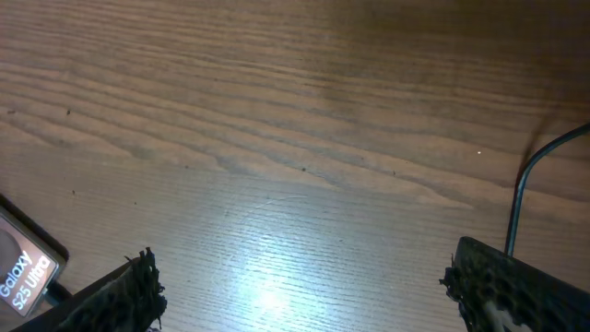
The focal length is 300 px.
Roughly how far is point (x=264, y=314) from point (x=34, y=112) in the actual scene? No need to be exact. Answer: About 28 centimeters, straight-line.
Camera-to-point (x=55, y=180) range? No need to be exact. Answer: The depth is 28 centimeters.
What distance separates point (x=22, y=281) from the camera? No need to be exact. Answer: Around 29 centimeters.
